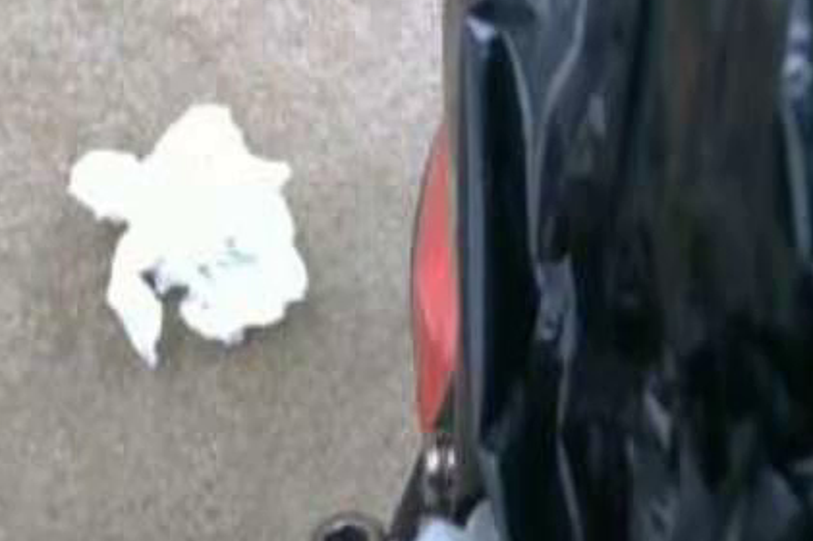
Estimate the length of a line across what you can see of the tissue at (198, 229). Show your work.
True span ≈ 7.1 cm
Endpoints: (110, 260), (287, 199)
Span in the image = √((287 - 110)² + (260 - 199)²) = 187 px
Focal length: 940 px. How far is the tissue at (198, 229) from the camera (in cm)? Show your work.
Depth = focal length × true span / span in the image = 940 × 7.1 / 187 = 35.7 cm
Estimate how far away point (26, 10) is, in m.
0.410
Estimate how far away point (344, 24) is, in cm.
48.1
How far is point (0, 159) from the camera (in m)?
0.380
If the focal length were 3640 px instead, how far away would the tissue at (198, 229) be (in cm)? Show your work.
Depth = focal length × true span / span in the image = 3640 × 7.1 / 187 = 138.2 cm
